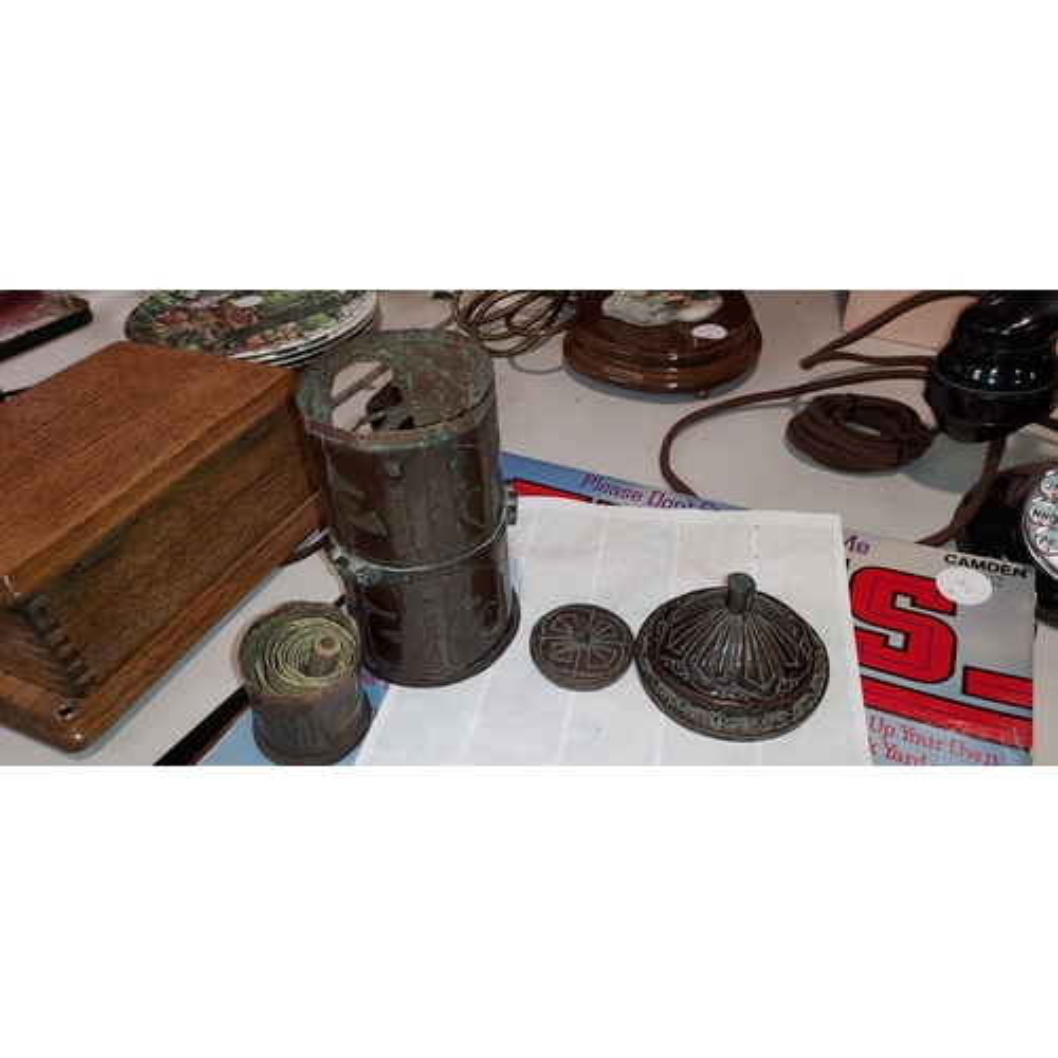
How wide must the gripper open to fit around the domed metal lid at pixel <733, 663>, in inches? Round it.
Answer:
roughly 4 inches
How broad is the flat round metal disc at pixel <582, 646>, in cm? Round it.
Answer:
Around 5 centimetres across.
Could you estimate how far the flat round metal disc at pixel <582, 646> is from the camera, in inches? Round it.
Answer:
That's 29 inches.
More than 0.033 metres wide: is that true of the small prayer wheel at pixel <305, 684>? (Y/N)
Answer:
Y.
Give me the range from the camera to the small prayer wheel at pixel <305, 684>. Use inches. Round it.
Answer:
It's about 27 inches away.
